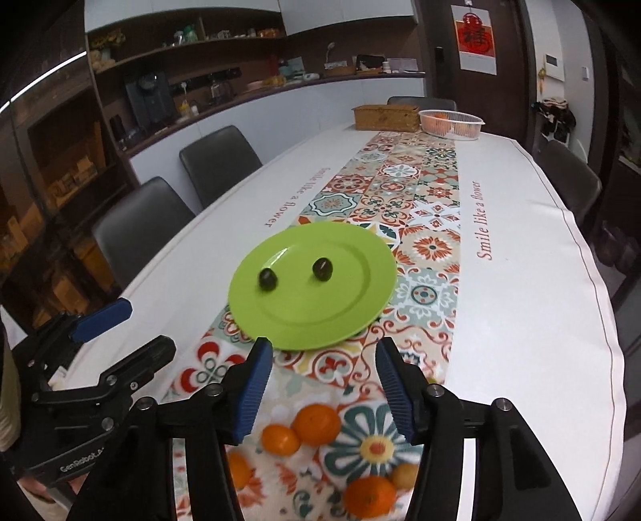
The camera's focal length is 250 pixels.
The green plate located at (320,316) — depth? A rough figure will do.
It's about 28 centimeters away.
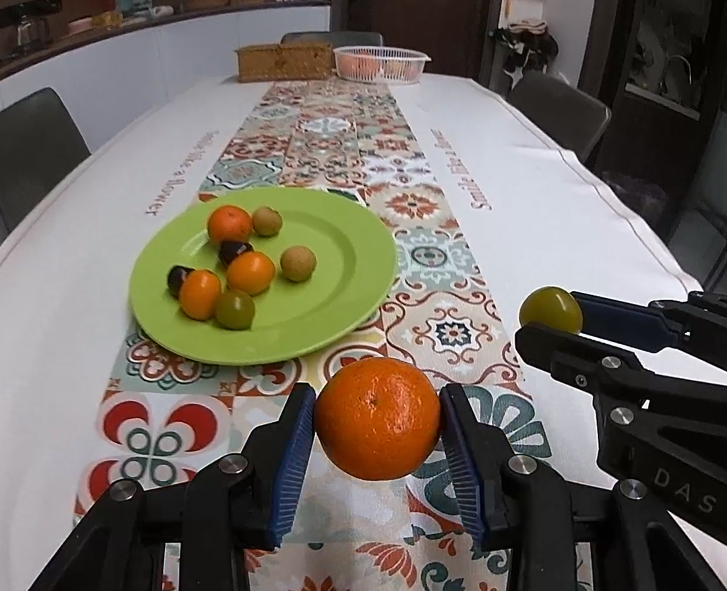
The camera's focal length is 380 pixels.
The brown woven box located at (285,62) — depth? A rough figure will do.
It's about 86 centimeters away.
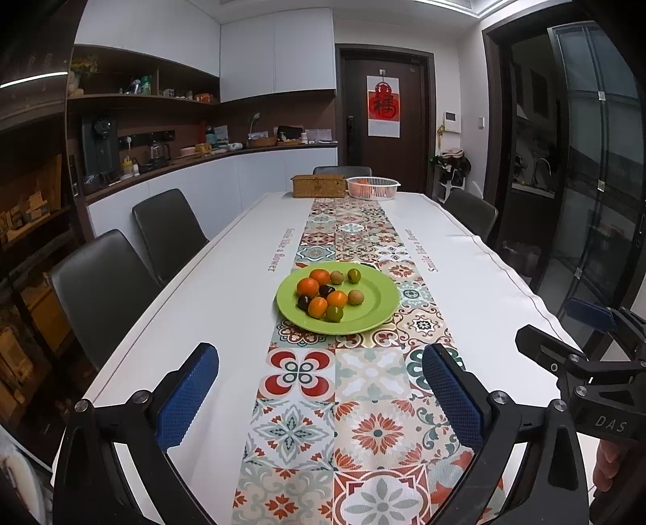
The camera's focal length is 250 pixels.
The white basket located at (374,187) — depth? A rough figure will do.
It's about 105 centimeters away.
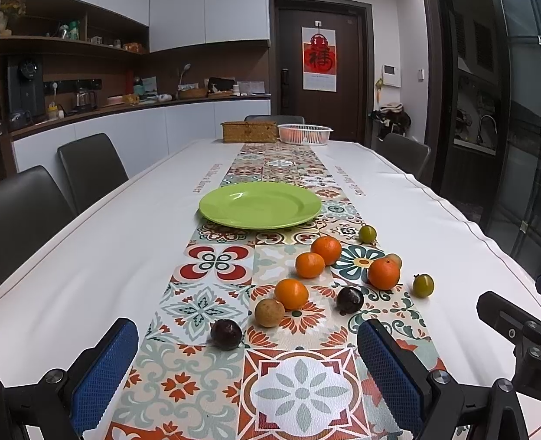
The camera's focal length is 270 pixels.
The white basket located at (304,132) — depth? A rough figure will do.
It's about 117 centimeters away.
